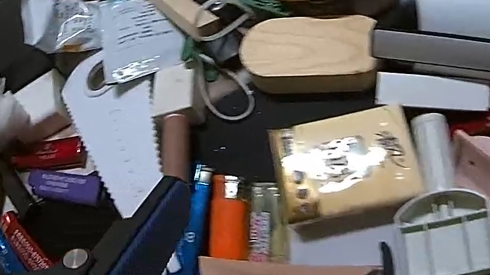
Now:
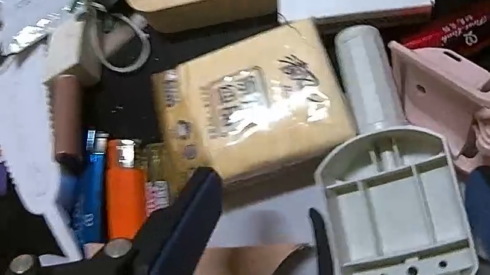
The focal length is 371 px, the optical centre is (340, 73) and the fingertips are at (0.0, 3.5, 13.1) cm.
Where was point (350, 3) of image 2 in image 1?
[432, 97]
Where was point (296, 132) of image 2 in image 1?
[384, 186]
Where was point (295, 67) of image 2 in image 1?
[387, 140]
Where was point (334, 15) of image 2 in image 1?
[421, 106]
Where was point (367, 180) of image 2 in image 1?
[429, 224]
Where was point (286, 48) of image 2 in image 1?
[382, 125]
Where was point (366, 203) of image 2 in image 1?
[425, 240]
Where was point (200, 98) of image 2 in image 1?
[311, 154]
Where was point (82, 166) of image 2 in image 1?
[188, 193]
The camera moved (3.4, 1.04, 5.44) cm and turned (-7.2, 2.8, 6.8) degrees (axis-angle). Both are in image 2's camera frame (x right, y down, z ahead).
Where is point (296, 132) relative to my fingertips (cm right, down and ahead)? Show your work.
Match in image 1: (384, 186)
Lens distortion: small
Corrected for the turn = (384, 186) rotated by (7.2, -2.8, -6.8) degrees = (375, 132)
Parallax in x = 375 − 296 = 79 px
Pixels from centre = 375 − 340 = 35 px
Depth = (focal length × move right − pixels from centre × move ahead) / parallax = (371 × 3.4 − 35 × 5.44) / 79 = (1261.4 − 190.4) / 79 = 1071 / 79 = 13.6 cm
Right of the camera = (x − centre x) × depth / focal length = (296 − 340) × 13.6 / 371 = -1.6 cm
Down from the camera = (y − centre y) × depth / focal length = (132 − 73) × 13.6 / 371 = 2.2 cm
From the fingertips = (right, down, depth) − fingertips = (-1.6, 2.2, 13.6) − (0.0, 3.5, 13.1) = (-1.6, -1.3, 0.5) cm
Is that point where the fingertips would close? maybe
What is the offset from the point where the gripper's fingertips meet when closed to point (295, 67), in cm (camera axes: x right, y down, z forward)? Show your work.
Match in image 1: (387, 140)
Lens distortion: small
Corrected for the turn = (387, 140) rotated by (7.2, -2.8, -6.8) degrees = (373, 88)
Parallax in x = 373 − 295 = 78 px
Pixels from centre = 373 − 340 = 33 px
Depth = (focal length × move right − pixels from centre × move ahead) / parallax = (371 × 3.4 − 33 × 5.44) / 78 = (1261.4 − 179.52) / 78 = 1081.88 / 78 = 13.9 cm
Right of the camera = (x − centre x) × depth / focal length = (295 − 340) × 13.9 / 371 = -1.7 cm
Down from the camera = (y − centre y) × depth / focal length = (67 − 73) × 13.9 / 371 = -0.2 cm
From the fingertips = (right, down, depth) − fingertips = (-1.7, -0.2, 13.9) − (0.0, 3.5, 13.1) = (-1.7, -3.7, 0.8) cm
Is that point where the fingertips would close? no
